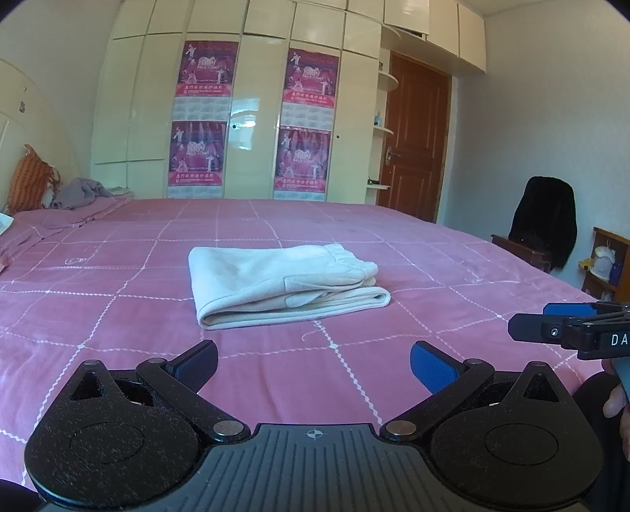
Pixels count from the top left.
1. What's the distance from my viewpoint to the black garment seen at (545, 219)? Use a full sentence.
The camera sees the black garment seen at (545, 219) at a depth of 203.5 cm.
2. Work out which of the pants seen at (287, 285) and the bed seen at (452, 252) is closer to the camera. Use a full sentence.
Looking at the pants seen at (287, 285) and the bed seen at (452, 252), what sits nearer the lens is the pants.
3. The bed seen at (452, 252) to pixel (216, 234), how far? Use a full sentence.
From the bed seen at (452, 252) to pixel (216, 234) it is 78.6 cm.
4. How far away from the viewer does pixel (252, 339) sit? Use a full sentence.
The estimated depth of pixel (252, 339) from the camera is 39.9 cm.
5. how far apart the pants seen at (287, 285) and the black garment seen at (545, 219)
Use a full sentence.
distance from the pants seen at (287, 285) to the black garment seen at (545, 219) is roughly 270.8 cm
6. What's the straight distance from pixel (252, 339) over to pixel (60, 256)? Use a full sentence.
Taking depth into account, pixel (252, 339) and pixel (60, 256) are 63.5 cm apart.
